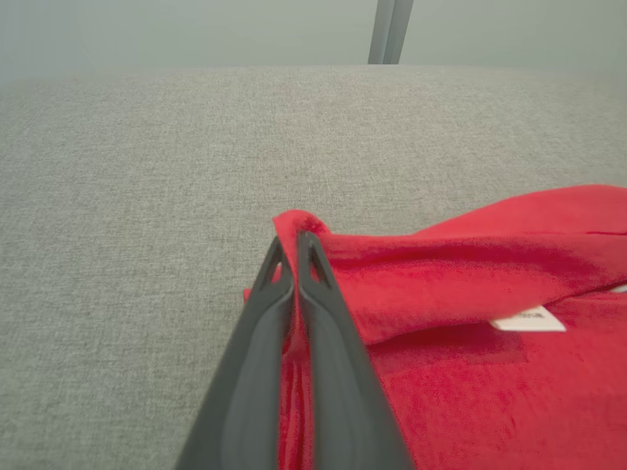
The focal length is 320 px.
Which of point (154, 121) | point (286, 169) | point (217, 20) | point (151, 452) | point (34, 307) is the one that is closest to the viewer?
point (151, 452)

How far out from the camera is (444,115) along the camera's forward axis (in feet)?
0.839

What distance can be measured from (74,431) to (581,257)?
212 millimetres

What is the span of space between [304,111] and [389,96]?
0.268 ft

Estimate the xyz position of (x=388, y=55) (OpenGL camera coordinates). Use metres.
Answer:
(0.152, 0.364, -0.638)

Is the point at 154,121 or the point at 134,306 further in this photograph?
the point at 154,121

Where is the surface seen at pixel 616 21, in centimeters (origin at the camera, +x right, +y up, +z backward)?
(60.6, 42.6, -62.8)

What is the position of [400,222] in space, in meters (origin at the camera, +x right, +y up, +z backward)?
(0.047, 0.007, -0.177)

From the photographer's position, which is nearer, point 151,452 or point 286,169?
point 151,452

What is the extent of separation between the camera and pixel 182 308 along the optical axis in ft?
0.449

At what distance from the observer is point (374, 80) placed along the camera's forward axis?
30.4cm

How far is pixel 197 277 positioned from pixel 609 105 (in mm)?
381

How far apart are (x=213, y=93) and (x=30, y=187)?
15.8 centimetres

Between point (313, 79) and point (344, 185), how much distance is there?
162mm

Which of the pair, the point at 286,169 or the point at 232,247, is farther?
the point at 286,169

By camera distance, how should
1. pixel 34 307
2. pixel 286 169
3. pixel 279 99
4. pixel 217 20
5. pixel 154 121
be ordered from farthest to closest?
1. pixel 217 20
2. pixel 279 99
3. pixel 154 121
4. pixel 286 169
5. pixel 34 307

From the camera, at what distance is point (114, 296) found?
13.8 cm

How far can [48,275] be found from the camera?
141 millimetres

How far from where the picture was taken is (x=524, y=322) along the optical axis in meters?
0.132

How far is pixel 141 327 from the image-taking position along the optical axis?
13.0 centimetres

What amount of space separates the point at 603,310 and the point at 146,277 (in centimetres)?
19.9

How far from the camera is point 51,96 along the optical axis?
0.266 metres

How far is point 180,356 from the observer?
125 mm
